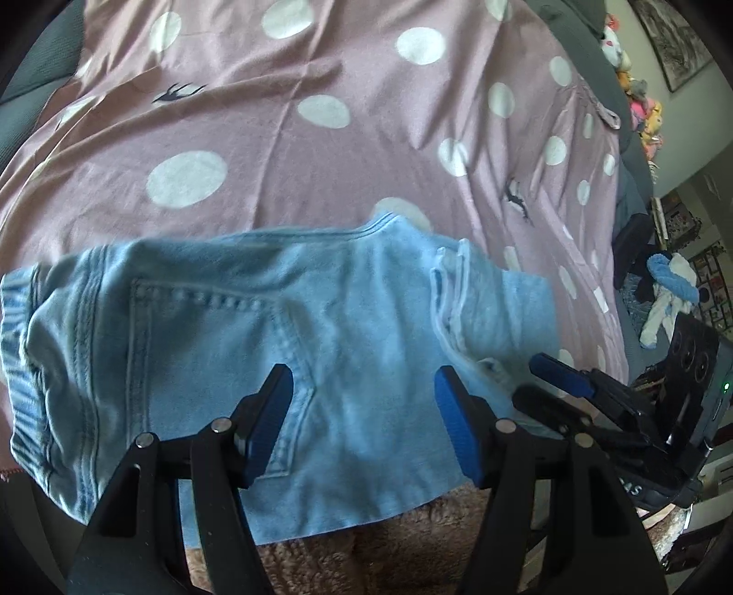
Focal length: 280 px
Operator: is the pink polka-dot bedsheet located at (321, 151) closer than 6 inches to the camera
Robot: No
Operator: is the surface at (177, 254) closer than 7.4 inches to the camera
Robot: Yes
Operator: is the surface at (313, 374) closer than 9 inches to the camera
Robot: Yes
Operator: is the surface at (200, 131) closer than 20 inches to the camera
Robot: Yes
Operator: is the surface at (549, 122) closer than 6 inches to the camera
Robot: No
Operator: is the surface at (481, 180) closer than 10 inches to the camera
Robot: No
